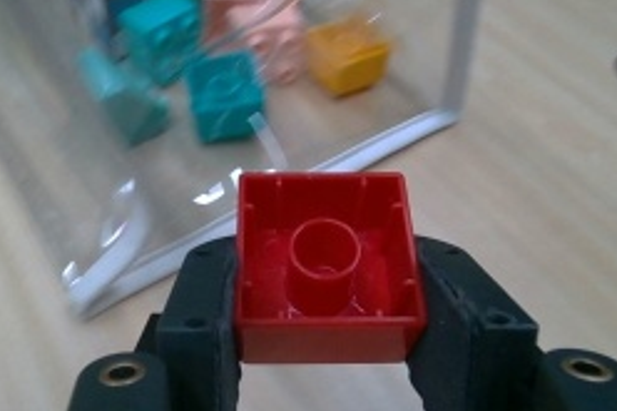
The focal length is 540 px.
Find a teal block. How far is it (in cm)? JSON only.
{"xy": [225, 88], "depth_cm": 23.8}
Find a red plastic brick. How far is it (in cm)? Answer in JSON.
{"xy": [327, 285], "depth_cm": 9.0}
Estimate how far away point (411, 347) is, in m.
0.091
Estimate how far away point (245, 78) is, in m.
0.239
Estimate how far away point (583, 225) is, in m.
0.241
